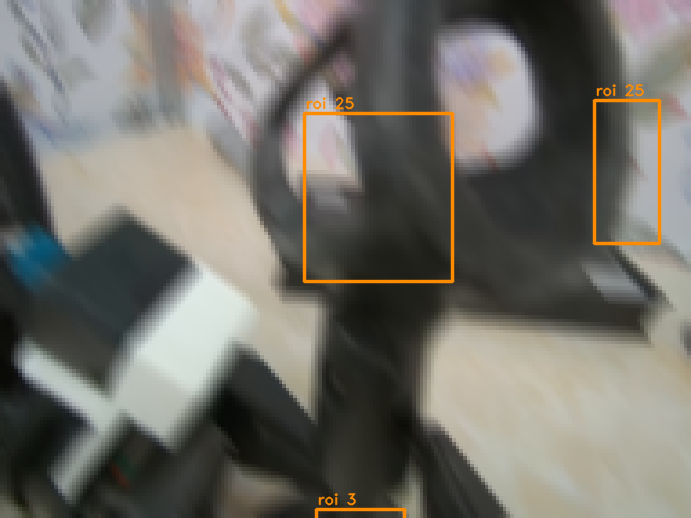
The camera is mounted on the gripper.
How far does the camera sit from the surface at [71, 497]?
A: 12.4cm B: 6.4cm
A
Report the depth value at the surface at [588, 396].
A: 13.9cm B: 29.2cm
B
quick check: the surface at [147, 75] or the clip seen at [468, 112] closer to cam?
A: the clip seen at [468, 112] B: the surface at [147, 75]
A
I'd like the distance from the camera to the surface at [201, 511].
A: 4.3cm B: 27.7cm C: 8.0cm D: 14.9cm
C
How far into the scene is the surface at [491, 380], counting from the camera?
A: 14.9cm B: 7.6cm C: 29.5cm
C
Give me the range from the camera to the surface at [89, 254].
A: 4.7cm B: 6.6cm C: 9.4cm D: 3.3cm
C
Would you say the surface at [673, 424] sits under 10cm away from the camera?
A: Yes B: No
B
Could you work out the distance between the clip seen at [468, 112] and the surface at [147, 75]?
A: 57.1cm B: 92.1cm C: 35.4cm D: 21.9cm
A
